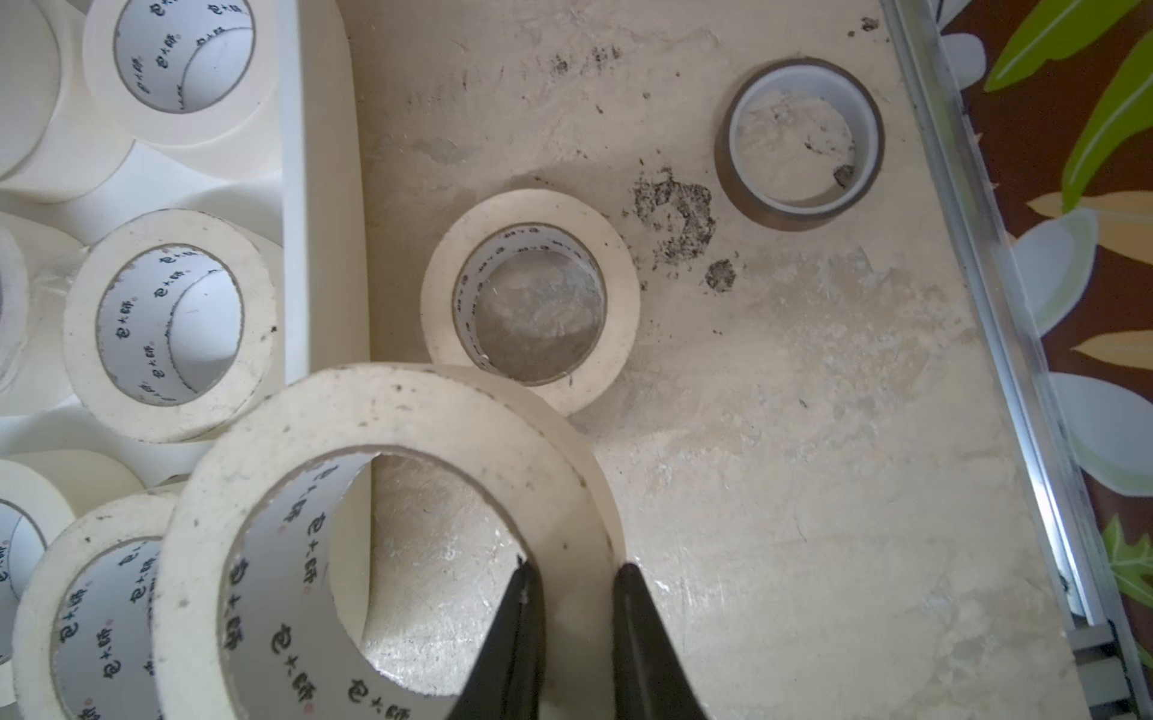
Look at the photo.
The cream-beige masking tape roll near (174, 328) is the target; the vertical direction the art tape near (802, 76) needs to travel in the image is down.
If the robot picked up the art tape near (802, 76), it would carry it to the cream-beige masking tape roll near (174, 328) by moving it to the left in the frame.
